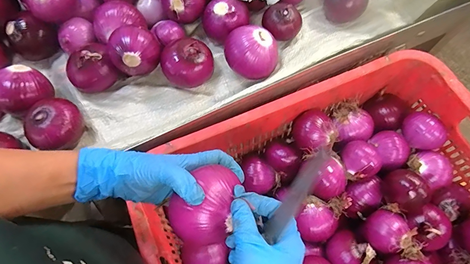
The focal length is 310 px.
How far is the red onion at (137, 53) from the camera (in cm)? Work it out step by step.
Edge pixels: (108, 50), (161, 50)
True size ≈ 9.0 cm
Apparent size = 161 − 108 = 53 px
Distance = focal length × true size ÷ apparent size = 310 × 9.0 ÷ 53 = 52.6 cm
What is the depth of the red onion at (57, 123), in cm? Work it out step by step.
Edge pixels: (23, 124), (84, 124)
True size ≈ 10.0 cm
Apparent size = 84 − 23 = 61 px
Distance = focal length × true size ÷ apparent size = 310 × 10.0 ÷ 61 = 50.8 cm
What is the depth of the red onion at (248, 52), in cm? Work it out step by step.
Edge pixels: (252, 24), (252, 80)
True size ≈ 9.5 cm
Apparent size = 80 − 24 = 56 px
Distance = focal length × true size ÷ apparent size = 310 × 9.5 ÷ 56 = 52.6 cm
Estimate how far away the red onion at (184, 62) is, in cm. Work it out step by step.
Edge pixels: (160, 62), (213, 62)
True size ≈ 9.5 cm
Apparent size = 213 − 160 = 53 px
Distance = focal length × true size ÷ apparent size = 310 × 9.5 ÷ 53 = 55.6 cm
